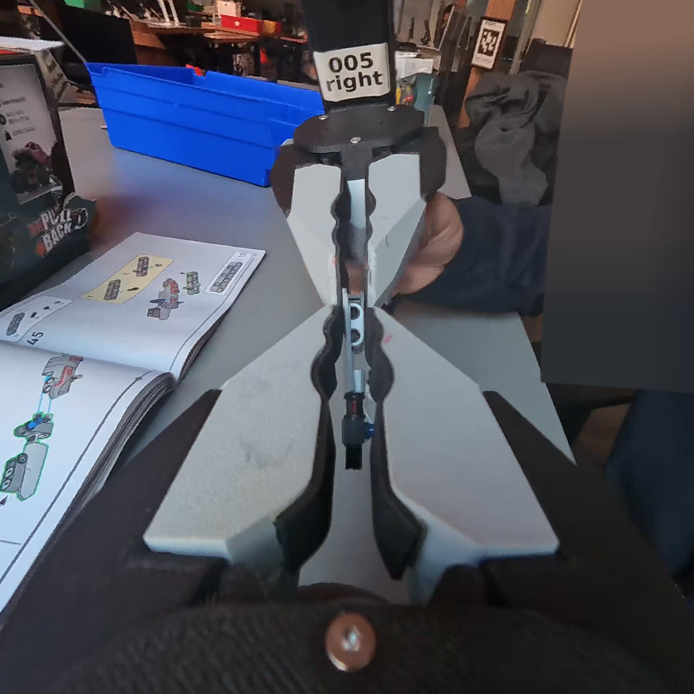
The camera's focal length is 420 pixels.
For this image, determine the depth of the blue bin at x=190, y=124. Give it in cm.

55.5 centimeters

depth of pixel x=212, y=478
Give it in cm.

7.5 centimeters

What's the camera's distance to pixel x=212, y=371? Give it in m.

0.265 meters

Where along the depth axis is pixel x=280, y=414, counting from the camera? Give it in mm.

88 millimeters

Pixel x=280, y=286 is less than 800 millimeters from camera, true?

Yes

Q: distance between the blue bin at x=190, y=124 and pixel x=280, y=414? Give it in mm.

589 millimeters

